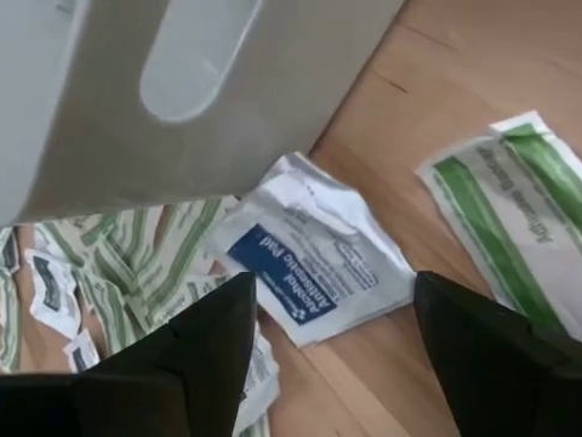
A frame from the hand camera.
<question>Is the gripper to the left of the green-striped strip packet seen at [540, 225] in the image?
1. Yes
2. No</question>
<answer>1.</answer>
